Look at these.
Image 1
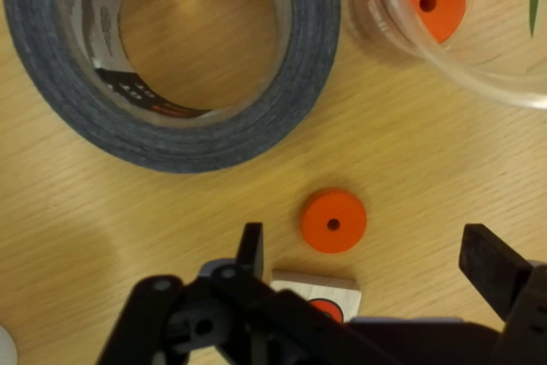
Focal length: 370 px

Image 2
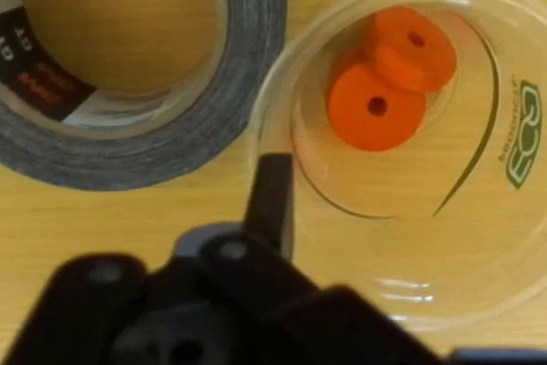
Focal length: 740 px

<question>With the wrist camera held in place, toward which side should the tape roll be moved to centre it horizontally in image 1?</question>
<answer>right</answer>
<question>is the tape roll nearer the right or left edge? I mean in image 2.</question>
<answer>left</answer>
